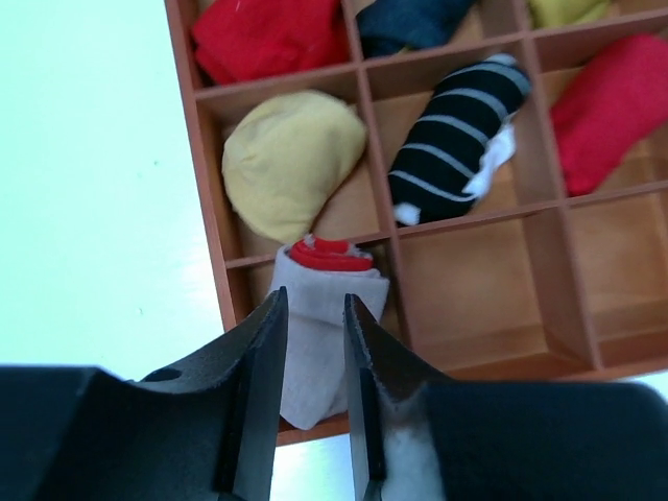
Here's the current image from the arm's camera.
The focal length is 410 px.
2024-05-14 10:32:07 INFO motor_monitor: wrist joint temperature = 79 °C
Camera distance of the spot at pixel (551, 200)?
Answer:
19.7 centimeters
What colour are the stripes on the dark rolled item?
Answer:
White or light grey
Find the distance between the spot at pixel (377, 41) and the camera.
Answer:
20.4 centimeters
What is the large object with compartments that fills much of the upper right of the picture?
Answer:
A wooden divided box
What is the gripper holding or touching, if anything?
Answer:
The gripper's fingers are around a rolled grey and red cloth item in a compartment, though it's not clear whether they are touching it.
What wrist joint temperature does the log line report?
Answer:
The log line reports a wrist joint temperature of 79 °C.
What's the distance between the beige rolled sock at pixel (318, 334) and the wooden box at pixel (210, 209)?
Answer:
7.9 centimeters
